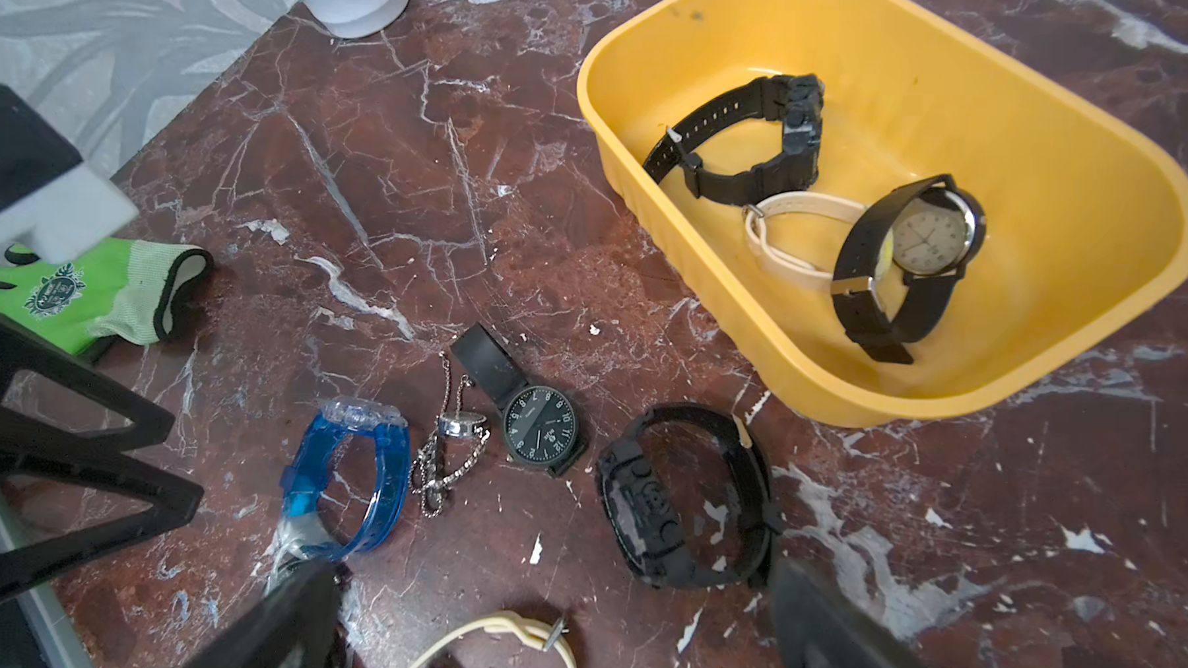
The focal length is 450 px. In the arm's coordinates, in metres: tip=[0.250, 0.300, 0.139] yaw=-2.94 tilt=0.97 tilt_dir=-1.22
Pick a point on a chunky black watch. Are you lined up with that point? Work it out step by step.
Chunky black watch: pixel (782, 175)
Where the gripper would land if it went straight down: (610, 580)
Error right in the picture ≈ 0.105 m
Error up in the picture ≈ 0.181 m
Picture right, in the arm's axes = (cos(yaw), sin(yaw)) = (cos(-2.94), sin(-2.94)) = (-0.980, -0.200)
Picture up, in the arm's axes = (-sin(yaw), cos(yaw)) = (0.200, -0.980)
Move = error right × picture right + error up × picture up = 0.105 × (-0.980, -0.200) + 0.181 × (0.200, -0.980) = (-0.067, -0.198) m
New position = tip + move = (0.250, 0.300) + (-0.067, -0.198) = (0.183, 0.102) m
Length of the move = √((-0.067)² + (-0.198)²) = 0.209 m
Lined up (within 0.02 m)? 0.209 ≥ 0.02, so no
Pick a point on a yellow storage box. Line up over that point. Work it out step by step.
Yellow storage box: pixel (931, 103)
Where the gripper would land if it went straight down: (610, 580)
Error right in the picture ≈ 0.182 m
Error up in the picture ≈ 0.207 m
Picture right, in the arm's axes = (cos(yaw), sin(yaw)) = (cos(-2.94), sin(-2.94)) = (-0.980, -0.200)
Picture up, in the arm's axes = (-sin(yaw), cos(yaw)) = (0.200, -0.980)
Move = error right × picture right + error up × picture up = 0.182 × (-0.980, -0.200) + 0.207 × (0.200, -0.980) = (-0.137, -0.239) m
New position = tip + move = (0.250, 0.300) + (-0.137, -0.239) = (0.113, 0.061) m
Length of the move = √((-0.137)² + (-0.239)²) = 0.275 m
Lined up to begin with (within 0.02 m)? 0.275 ≥ 0.02, so no
